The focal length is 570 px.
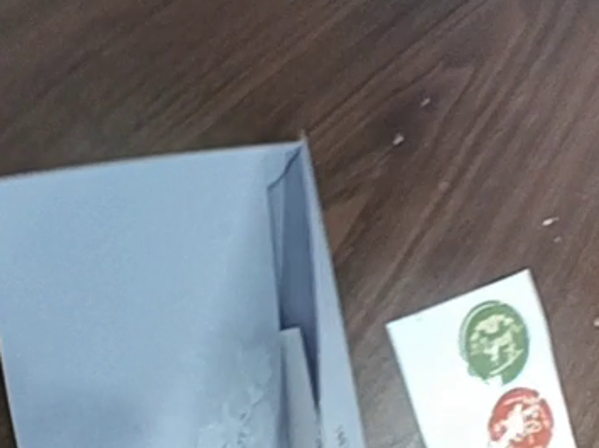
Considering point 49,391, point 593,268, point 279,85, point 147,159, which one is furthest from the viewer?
point 593,268

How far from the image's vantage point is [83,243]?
0.170 metres

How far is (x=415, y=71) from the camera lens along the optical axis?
0.732 feet

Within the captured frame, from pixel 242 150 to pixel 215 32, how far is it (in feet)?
0.157

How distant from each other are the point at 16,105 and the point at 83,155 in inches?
1.22

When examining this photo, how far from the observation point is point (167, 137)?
186 mm

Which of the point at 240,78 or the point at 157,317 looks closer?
the point at 157,317

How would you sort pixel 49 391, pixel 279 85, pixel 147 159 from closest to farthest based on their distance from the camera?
pixel 49 391, pixel 147 159, pixel 279 85

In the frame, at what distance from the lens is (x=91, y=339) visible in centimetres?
16.4

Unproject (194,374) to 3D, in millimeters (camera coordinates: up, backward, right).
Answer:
(-47, -171, -32)

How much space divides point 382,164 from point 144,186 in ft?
0.282

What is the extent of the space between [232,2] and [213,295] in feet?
0.366

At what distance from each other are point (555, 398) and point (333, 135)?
0.138 meters

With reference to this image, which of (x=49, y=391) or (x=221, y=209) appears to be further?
(x=221, y=209)

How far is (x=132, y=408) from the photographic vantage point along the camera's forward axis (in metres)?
0.162

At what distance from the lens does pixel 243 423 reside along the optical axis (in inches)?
6.75

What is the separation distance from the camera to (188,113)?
0.625 ft

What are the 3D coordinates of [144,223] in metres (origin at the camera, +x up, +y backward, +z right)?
(0.000, -0.177, -0.050)

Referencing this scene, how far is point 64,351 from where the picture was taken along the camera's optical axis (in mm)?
161

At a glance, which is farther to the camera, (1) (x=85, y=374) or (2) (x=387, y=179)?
(2) (x=387, y=179)

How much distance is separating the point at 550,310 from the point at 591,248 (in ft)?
0.129

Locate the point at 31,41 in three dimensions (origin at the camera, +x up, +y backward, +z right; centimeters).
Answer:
(6.6, -18.0, -9.4)

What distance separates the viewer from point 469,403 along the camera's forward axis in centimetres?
19.7
